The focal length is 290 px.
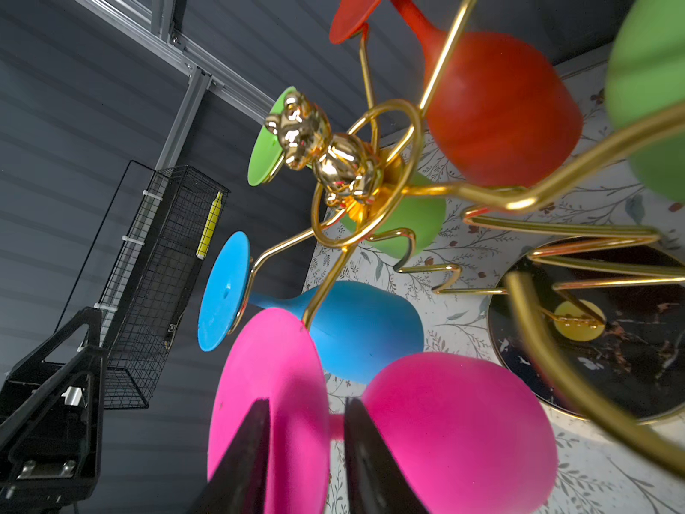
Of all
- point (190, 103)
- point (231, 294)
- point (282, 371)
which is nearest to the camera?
point (282, 371)

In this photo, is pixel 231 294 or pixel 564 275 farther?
pixel 564 275

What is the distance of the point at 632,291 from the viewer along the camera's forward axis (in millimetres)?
270

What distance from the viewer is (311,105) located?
0.10m

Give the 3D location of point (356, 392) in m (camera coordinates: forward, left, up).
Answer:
(0.474, -0.019, -0.203)

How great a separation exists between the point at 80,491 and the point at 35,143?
54.6 cm

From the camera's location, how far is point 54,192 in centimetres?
44.5

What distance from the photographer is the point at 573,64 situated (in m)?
0.39

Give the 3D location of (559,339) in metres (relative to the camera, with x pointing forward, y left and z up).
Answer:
(0.295, -0.197, -0.071)

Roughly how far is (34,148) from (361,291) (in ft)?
1.98

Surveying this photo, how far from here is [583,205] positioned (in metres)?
0.33

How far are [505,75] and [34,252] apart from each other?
0.68m

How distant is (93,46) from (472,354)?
30.66 inches

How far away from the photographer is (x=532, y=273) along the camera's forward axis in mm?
328

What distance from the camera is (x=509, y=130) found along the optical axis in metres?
0.20

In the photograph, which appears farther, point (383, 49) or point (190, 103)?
point (190, 103)

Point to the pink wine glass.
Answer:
(459,426)

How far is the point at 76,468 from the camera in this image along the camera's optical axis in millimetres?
169
